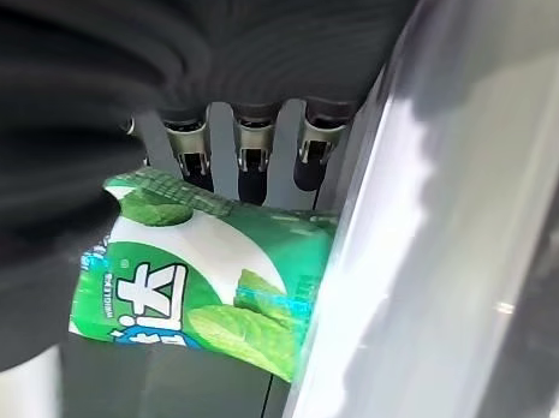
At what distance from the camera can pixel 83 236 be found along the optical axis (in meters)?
0.060

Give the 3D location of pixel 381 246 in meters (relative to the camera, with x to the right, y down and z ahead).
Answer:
(0.028, 0.011, 0.109)

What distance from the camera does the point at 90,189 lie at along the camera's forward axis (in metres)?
0.058

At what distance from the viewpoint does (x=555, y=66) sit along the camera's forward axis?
2.02 inches

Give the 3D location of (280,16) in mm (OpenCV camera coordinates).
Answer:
(0, -33, 68)

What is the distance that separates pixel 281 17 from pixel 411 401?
8.4cm

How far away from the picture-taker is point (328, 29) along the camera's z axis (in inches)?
2.88

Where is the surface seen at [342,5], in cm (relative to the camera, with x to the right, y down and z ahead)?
(1.0, -3.4, 6.8)

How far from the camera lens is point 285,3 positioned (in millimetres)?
65

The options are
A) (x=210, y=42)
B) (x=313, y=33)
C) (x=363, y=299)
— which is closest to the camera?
(x=210, y=42)

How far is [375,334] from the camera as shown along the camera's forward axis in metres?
0.104

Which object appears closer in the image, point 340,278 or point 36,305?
point 36,305

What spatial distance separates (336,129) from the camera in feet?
0.410

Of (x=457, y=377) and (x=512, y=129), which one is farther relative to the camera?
(x=457, y=377)

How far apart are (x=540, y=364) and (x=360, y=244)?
0.243ft

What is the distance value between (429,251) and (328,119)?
0.159 ft

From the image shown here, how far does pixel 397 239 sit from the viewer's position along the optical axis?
0.103 meters

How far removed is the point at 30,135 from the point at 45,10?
1.5 cm

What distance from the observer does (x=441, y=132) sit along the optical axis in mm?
95

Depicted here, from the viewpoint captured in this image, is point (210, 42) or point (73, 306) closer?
point (210, 42)

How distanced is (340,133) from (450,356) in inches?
2.99

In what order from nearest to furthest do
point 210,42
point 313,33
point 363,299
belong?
point 210,42 → point 313,33 → point 363,299

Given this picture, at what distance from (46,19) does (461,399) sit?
92mm
